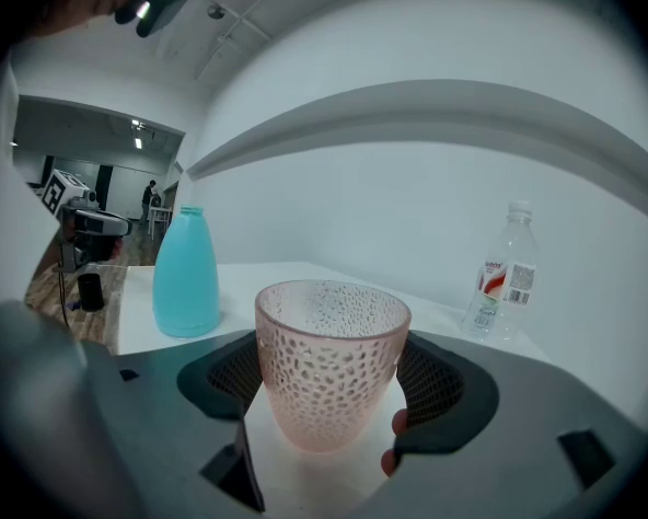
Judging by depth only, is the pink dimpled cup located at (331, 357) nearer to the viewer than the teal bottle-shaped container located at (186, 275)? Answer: yes
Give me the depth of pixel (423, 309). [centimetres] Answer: roughly 37.6 centimetres
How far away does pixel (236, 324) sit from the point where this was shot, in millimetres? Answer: roughly 201 millimetres
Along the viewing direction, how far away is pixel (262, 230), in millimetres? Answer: roughly 1010 millimetres
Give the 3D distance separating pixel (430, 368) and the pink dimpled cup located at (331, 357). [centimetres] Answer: roughly 4.3 centimetres
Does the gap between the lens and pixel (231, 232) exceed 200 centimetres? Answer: no
